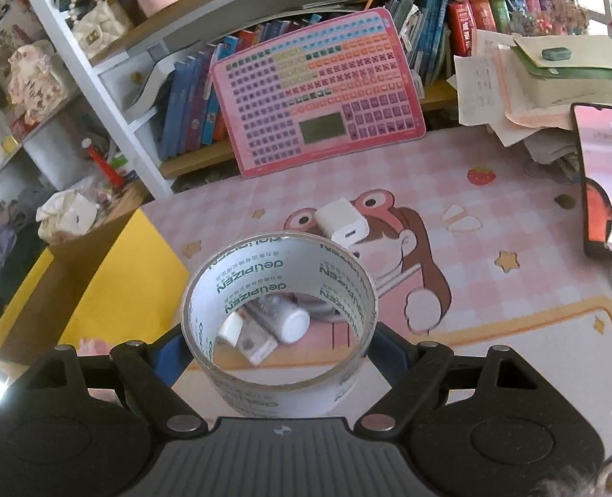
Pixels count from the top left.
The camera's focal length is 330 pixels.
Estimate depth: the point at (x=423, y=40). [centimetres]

The camera is 45.3 centimetres from the point at (x=423, y=40).

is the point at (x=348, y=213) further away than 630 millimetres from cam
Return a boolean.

False

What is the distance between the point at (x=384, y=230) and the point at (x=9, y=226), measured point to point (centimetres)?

I get 92.4 centimetres.

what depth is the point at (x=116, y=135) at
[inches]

I'd estimate 21.6 inches.

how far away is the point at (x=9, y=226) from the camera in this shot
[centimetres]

I'd estimate 62.4 centimetres.

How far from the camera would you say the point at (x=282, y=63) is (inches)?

The camera is 18.5 inches from the point at (x=282, y=63).

